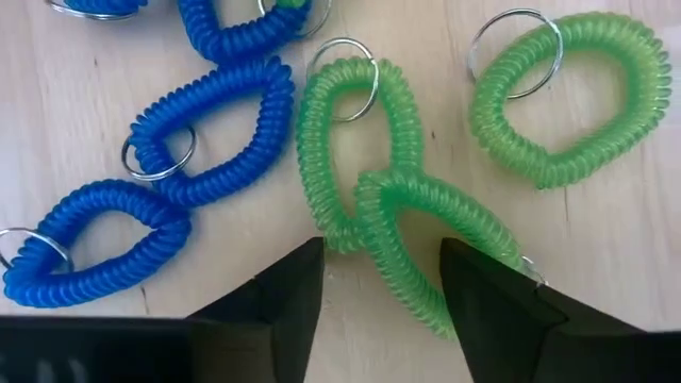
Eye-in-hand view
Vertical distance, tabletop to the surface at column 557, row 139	0 millimeters
